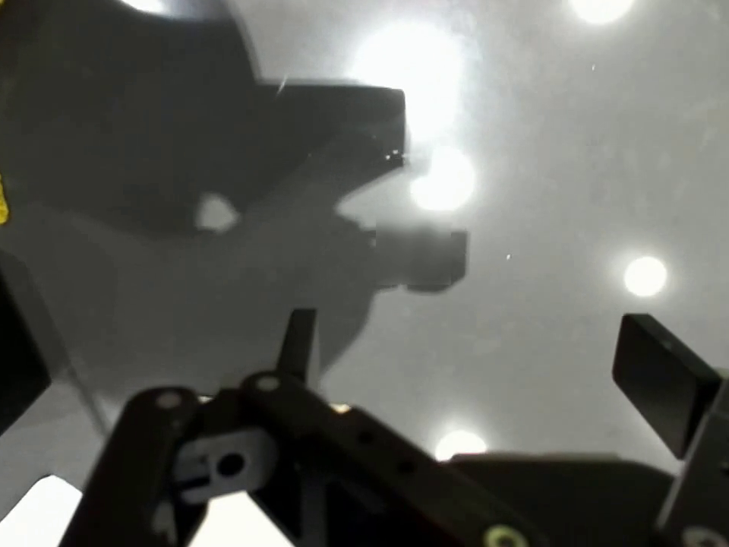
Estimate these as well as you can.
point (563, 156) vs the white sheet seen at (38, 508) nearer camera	Point (563, 156).
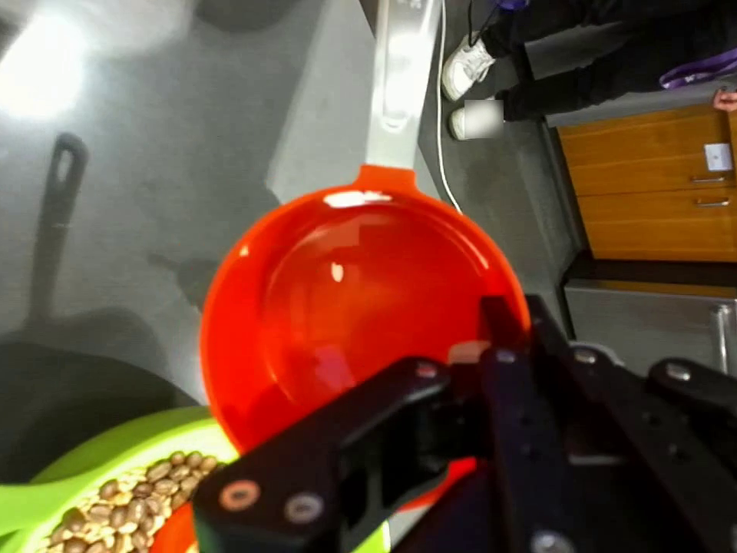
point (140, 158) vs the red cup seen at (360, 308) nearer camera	The red cup seen at (360, 308).
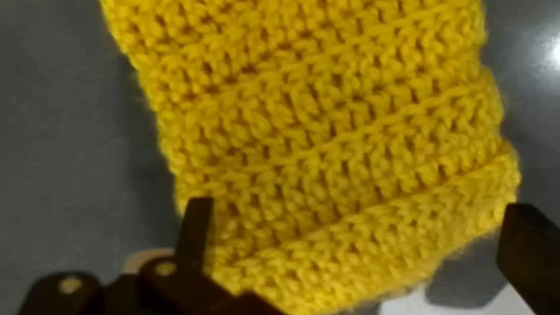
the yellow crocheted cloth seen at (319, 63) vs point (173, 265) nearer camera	Point (173, 265).
